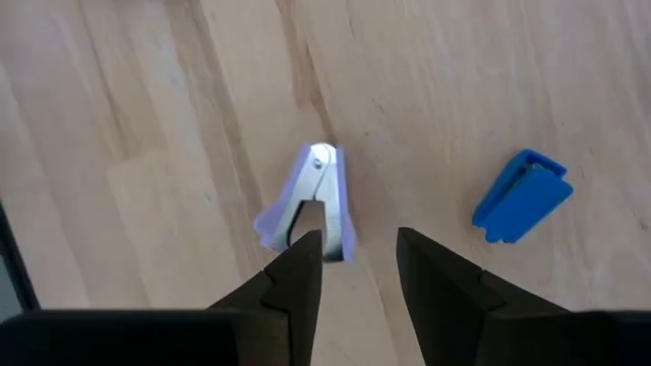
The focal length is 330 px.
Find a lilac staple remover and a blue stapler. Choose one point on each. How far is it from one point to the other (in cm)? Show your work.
Lilac staple remover: at (332, 187), depth ≈ 15.0 cm
Blue stapler: at (522, 195), depth ≈ 12.2 cm
Gap across the image ≈ 7.1 cm
Depth gap = 15.0 - 12.2 = 2.8 cm
Total distance = √(gap across the image² + depth gap²) = √(7.1² + 2.8²) = 7.6 cm
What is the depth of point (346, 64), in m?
0.154
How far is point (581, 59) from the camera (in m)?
0.132
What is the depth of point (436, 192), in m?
0.152
